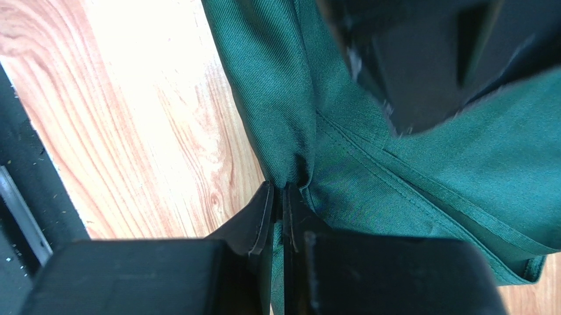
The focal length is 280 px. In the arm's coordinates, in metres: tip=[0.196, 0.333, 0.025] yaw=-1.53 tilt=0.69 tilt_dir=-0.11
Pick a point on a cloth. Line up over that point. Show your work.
Cloth: pixel (460, 182)
Spot straight below the gripper: (273, 182)
Error right in the image ~ 0.115 m
Error up in the image ~ -0.005 m
Image right, in the arm's axes = (cos(yaw), sin(yaw)) = (cos(-1.53), sin(-1.53)) = (0.041, -0.999)
Image up, in the arm's axes = (-sin(yaw), cos(yaw)) = (0.999, 0.041)
Move = error right * image right + error up * image up = 0.115 * (0.041, -0.999) + (-0.005) * (0.999, 0.041) = (0.000, -0.115) m
New position = tip + move = (0.196, 0.333) + (0.000, -0.115) = (0.196, 0.218) m
Distance to move = sqrt(0.000**2 + (-0.115)**2) = 0.115 m
Lined up before moving (within 0.02 m)? 0.115 >= 0.02, so no
